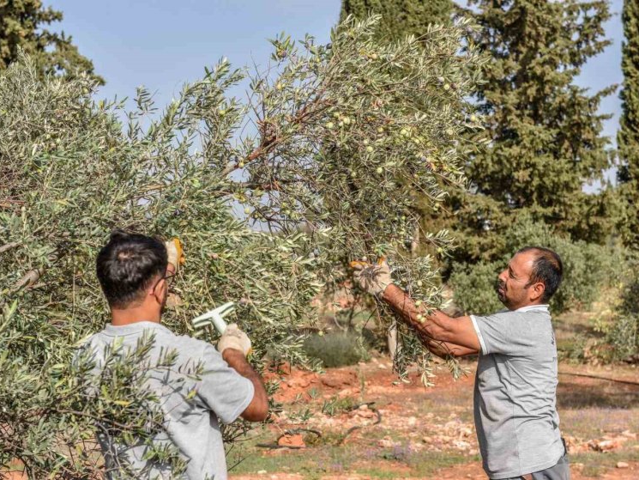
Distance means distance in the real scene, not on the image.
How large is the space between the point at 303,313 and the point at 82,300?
121 cm

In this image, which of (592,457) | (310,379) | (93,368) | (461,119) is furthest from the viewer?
(310,379)

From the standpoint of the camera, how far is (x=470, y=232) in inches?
983

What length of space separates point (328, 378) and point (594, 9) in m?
14.9

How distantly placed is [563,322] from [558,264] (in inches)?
1076

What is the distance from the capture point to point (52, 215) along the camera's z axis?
3.77 metres

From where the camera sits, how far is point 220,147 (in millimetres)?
4665

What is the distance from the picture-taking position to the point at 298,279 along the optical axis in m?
4.50

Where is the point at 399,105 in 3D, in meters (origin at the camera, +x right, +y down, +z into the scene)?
(0.50, -0.84, 5.07)

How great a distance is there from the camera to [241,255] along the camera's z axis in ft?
13.5

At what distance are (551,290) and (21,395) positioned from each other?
3056 millimetres

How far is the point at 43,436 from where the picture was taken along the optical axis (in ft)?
10.4

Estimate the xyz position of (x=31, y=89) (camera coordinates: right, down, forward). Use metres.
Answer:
(-1.72, -0.89, 4.90)

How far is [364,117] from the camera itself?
16.1 ft

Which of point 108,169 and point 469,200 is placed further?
point 469,200

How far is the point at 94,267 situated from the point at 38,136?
1.07 meters

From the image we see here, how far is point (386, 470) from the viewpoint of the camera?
12.1 m

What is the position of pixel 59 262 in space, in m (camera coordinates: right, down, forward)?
(-1.33, 0.11, 4.21)

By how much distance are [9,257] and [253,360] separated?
4.61 ft

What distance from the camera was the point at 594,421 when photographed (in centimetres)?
1547

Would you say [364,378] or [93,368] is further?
[364,378]

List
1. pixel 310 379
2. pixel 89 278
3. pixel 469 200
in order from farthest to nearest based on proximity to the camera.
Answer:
pixel 469 200 > pixel 310 379 > pixel 89 278

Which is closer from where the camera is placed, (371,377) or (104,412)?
(104,412)
